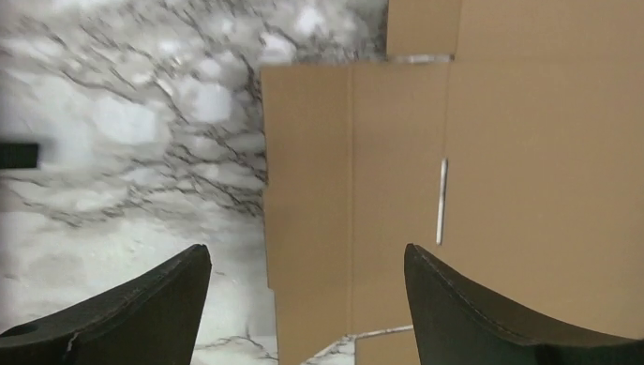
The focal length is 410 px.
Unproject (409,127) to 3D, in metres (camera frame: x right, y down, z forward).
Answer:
(0.054, -0.034, 0.251)

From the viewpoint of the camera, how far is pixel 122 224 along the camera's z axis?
225 millimetres

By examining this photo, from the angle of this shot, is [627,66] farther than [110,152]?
Yes

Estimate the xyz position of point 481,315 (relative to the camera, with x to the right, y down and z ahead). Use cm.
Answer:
(3.3, 2.7, 8.2)

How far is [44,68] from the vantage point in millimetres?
200

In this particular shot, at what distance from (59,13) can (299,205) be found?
0.154 meters

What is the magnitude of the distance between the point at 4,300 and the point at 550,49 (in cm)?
35.8

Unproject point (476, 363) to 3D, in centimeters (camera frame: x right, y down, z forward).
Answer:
(3.1, 3.7, 8.0)

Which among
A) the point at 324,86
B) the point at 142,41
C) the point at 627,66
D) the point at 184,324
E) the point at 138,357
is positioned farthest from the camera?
the point at 627,66

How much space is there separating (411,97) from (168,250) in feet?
0.557

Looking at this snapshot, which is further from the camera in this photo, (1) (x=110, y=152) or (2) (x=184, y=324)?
(1) (x=110, y=152)

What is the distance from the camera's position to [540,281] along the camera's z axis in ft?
1.005

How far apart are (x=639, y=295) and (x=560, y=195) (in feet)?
0.456

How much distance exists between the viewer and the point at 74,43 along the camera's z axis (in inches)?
7.89

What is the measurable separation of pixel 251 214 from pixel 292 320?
79mm

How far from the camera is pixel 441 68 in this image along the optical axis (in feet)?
0.812

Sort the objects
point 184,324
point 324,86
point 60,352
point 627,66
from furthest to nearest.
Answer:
point 627,66
point 324,86
point 184,324
point 60,352

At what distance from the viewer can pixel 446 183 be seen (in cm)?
26.7

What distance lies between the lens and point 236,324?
255mm

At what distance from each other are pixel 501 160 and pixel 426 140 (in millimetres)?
60

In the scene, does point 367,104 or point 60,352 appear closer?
point 60,352

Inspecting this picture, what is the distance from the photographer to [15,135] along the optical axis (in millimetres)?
203

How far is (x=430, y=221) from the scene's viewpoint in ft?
0.888
